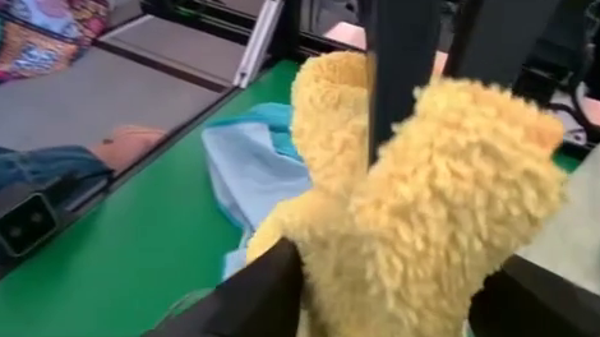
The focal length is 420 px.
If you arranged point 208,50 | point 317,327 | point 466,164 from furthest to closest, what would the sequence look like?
point 208,50, point 317,327, point 466,164

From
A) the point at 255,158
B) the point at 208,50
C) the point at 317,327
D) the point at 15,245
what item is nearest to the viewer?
the point at 317,327

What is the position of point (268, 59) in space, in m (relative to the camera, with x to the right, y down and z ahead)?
(-0.049, -0.177, 0.692)

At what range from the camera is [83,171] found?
0.431 meters

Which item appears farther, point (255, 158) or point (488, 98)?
point (255, 158)

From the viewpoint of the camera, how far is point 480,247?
70mm

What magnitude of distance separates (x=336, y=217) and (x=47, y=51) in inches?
112.47

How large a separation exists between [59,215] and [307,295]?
1.235 feet

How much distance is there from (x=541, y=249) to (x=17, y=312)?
1.529ft

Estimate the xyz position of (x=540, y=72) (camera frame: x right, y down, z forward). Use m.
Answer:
(0.308, -0.124, 0.509)

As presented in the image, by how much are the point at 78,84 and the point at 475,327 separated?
2654 millimetres

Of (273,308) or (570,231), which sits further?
(570,231)

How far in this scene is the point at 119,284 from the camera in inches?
14.40

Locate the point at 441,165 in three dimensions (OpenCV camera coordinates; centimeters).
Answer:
(2.5, -0.1, 7.1)

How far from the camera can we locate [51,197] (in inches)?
15.07

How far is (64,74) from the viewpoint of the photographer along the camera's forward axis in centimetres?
245.4

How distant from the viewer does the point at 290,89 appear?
24.67 inches

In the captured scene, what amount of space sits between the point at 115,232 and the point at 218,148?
0.132 meters

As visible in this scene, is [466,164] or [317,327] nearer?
[466,164]

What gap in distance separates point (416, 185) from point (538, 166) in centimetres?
2.0

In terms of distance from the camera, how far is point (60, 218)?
15.57 inches

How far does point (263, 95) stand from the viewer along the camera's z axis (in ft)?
1.999

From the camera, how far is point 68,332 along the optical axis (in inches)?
13.09
